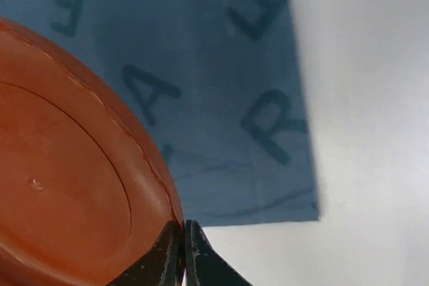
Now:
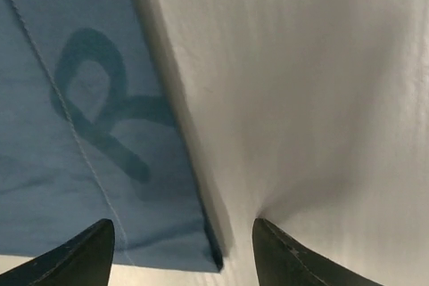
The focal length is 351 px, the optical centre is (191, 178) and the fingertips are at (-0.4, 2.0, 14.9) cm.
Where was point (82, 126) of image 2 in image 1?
[256, 134]
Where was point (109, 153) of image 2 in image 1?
[267, 149]
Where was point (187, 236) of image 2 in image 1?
[304, 195]
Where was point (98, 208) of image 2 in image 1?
[248, 184]
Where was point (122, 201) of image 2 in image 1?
[266, 179]
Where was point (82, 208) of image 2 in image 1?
[237, 185]
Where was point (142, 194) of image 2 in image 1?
[282, 172]
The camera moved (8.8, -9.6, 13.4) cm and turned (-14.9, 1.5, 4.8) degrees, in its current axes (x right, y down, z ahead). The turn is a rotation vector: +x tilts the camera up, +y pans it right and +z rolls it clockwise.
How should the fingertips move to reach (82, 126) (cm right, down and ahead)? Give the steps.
In image 1: (256, 134)
Lens distortion: small
Corrected for the turn = (256, 134) rotated by (14.9, -1.5, -4.8) degrees = (243, 31)
Disparity in x = 243 - 82 = 161 px
Pixels from centre = 243 - 191 = 52 px
Depth = (focal length * move right - pixels from centre * move ahead) / disparity = (351 * 8.8 - 52 * 13.4) / 161 = (3088.8 - 696.8) / 161 = 2392 / 161 = 14.9 cm
Right of the camera = (x - centre x) * depth / focal length = (82 - 191) * 14.9 / 351 = -4.6 cm
Down from the camera = (y - centre y) * depth / focal length = (126 - 178) * 14.9 / 351 = -2.2 cm
Offset = (right, down, depth) - fingertips = (-4.6, -2.2, 14.9) - (-0.4, 2.0, 14.9) = (-4.2, -4.2, 0.0) cm
Would the fingertips close on that exact spot? no
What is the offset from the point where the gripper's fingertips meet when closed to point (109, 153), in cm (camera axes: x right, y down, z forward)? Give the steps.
In image 1: (267, 149)
Lens distortion: small
Corrected for the turn = (267, 149) rotated by (14.9, -1.5, -4.8) degrees = (255, 47)
Disparity in x = 255 - 109 = 146 px
Pixels from centre = 255 - 191 = 64 px
Depth = (focal length * move right - pixels from centre * move ahead) / disparity = (351 * 8.8 - 64 * 13.4) / 146 = (3088.8 - 857.6) / 146 = 2231.2 / 146 = 15.3 cm
Right of the camera = (x - centre x) * depth / focal length = (109 - 191) * 15.3 / 351 = -3.6 cm
Down from the camera = (y - centre y) * depth / focal length = (153 - 178) * 15.3 / 351 = -1.1 cm
Offset = (right, down, depth) - fingertips = (-3.6, -1.1, 15.3) - (-0.4, 2.0, 14.9) = (-3.2, -3.1, 0.4) cm
Would the fingertips close on that exact spot? no
